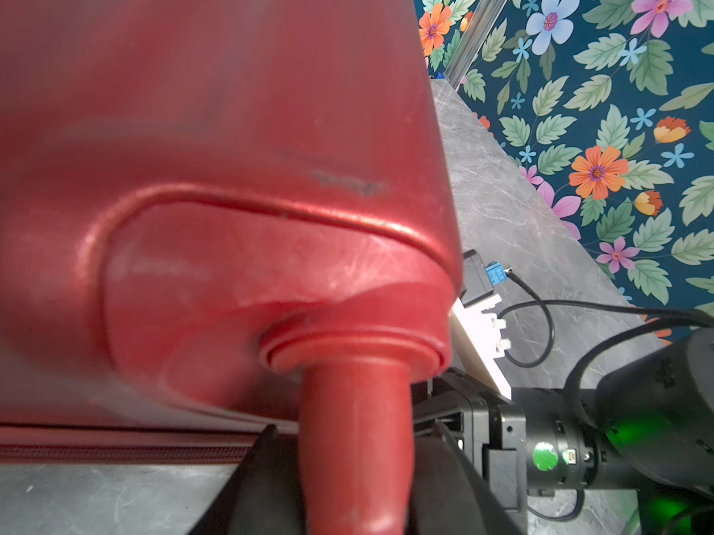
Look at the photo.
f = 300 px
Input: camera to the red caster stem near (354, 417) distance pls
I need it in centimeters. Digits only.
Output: 5.8
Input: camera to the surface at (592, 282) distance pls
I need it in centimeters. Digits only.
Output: 49.3
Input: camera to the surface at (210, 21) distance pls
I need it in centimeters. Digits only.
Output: 7.3
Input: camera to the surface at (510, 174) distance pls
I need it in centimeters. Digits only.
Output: 57.5
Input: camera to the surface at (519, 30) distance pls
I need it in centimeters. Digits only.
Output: 57.0
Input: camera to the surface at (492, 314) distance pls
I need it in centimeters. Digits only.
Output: 20.2
